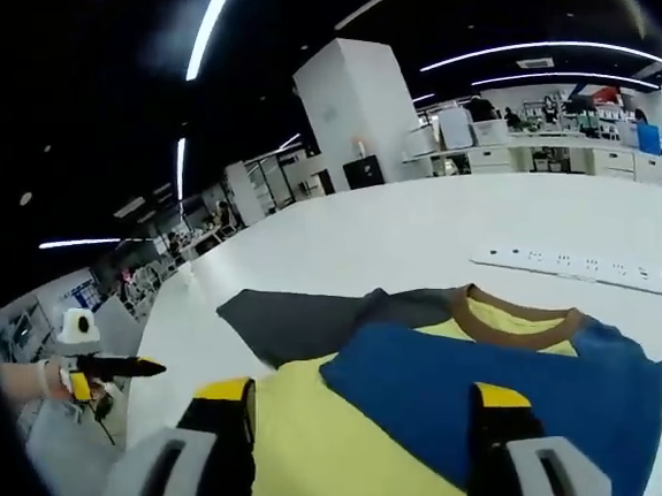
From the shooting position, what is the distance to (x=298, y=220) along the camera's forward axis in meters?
1.04

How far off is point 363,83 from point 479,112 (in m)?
1.90

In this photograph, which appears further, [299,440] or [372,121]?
[372,121]

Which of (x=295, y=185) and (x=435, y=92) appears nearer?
(x=435, y=92)

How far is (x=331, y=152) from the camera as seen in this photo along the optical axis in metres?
2.99

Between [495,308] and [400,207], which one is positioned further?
[400,207]

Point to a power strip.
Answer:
[570, 269]

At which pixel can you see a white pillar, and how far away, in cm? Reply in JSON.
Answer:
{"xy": [350, 108], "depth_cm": 243.3}

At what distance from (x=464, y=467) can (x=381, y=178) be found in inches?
103.24

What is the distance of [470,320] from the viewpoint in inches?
7.45

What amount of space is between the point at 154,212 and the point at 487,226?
6.85m

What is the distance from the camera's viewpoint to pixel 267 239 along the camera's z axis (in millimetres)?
918

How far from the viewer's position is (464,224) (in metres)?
0.40

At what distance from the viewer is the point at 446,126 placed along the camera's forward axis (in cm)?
183.4

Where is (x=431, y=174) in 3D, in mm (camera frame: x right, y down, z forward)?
(1196, -929, 2700)

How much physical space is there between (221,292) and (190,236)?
5.24 meters

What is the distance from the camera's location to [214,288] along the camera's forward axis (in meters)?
0.62

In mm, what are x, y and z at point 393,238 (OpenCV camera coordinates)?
(120, -19, 461)

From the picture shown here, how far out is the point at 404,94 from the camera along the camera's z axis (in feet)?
8.58
